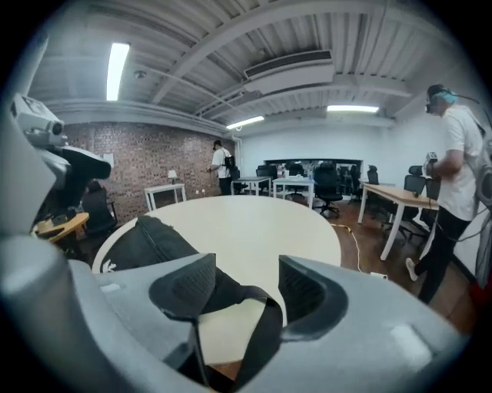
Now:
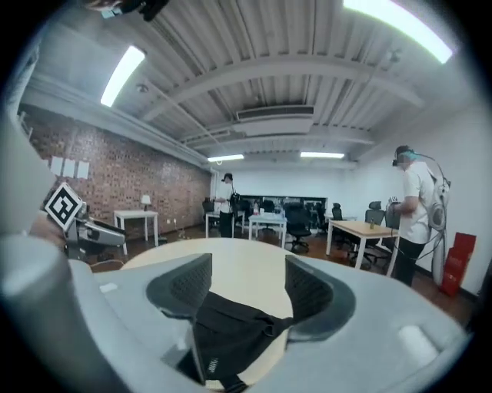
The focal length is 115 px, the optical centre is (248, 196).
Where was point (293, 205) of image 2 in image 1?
[323, 166]
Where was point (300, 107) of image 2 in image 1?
[314, 52]
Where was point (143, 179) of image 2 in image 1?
[167, 157]
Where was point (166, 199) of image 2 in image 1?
[192, 172]
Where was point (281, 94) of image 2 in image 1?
[289, 42]
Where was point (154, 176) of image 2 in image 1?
[176, 152]
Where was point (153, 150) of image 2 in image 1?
[171, 128]
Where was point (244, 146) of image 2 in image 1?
[264, 108]
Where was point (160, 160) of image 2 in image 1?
[180, 136]
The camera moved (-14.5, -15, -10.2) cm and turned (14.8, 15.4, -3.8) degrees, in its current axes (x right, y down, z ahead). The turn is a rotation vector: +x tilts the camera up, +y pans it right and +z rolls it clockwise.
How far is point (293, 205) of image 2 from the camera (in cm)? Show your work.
Match in image 1: (323, 166)
Lens distortion: too large to triangulate
Depth by eye ≈ 284.7 cm
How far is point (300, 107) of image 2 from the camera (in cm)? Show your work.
Match in image 1: (314, 52)
Lens distortion: too large to triangulate
Depth by eye ≈ 155.9 cm
